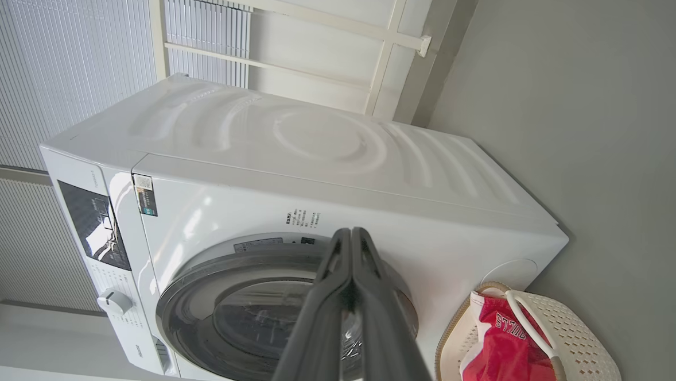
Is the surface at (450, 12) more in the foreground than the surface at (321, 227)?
Nope
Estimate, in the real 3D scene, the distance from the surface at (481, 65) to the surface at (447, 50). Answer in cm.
About 19.5 cm
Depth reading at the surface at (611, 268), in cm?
About 40.0 cm
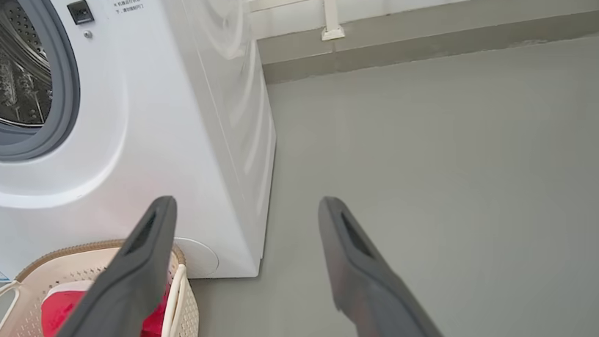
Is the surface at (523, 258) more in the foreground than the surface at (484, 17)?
Yep
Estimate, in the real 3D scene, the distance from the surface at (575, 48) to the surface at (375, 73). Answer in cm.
About 49.6 cm
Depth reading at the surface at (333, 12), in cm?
About 113.6 cm
